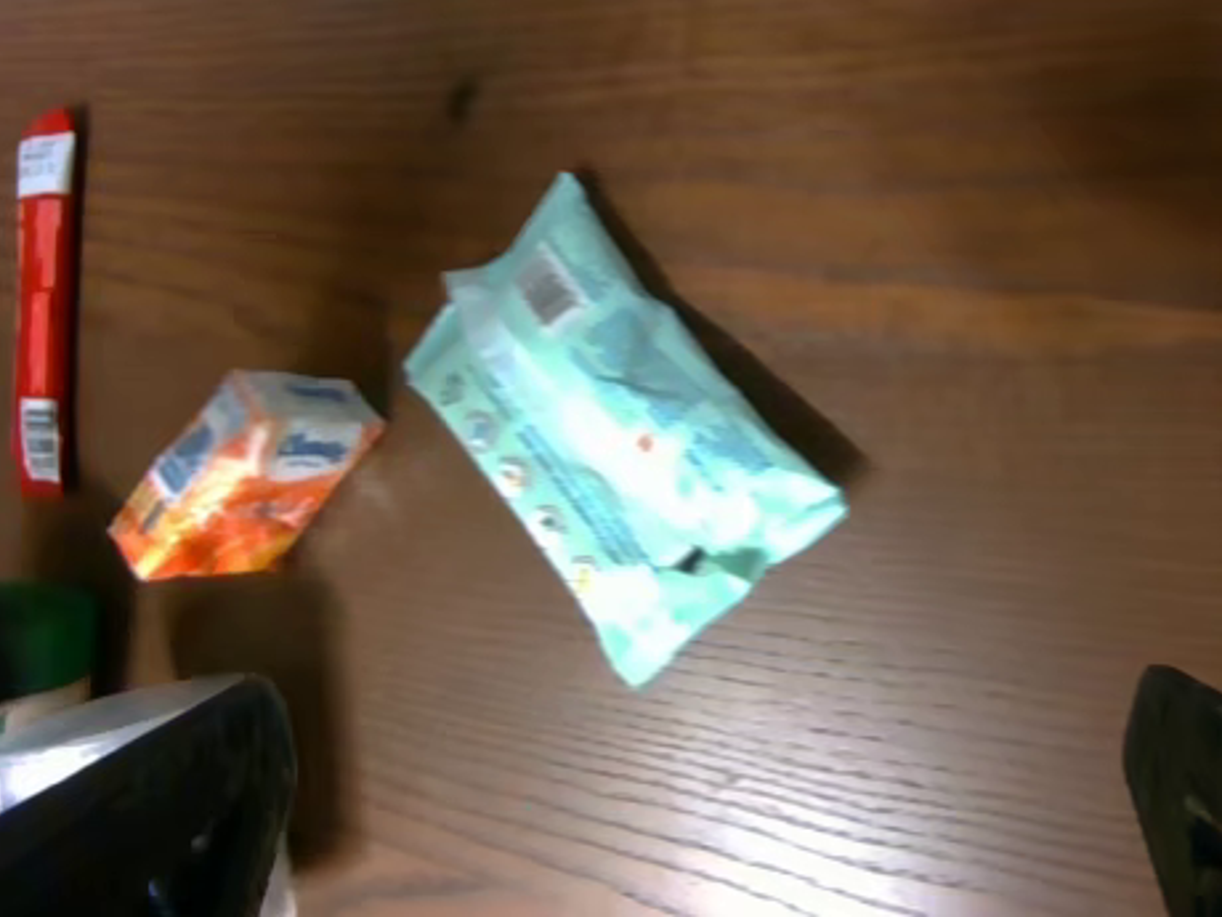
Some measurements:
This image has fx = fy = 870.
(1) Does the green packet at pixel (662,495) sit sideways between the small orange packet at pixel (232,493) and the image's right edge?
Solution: yes
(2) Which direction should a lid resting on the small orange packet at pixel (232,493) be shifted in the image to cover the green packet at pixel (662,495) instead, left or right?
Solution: right
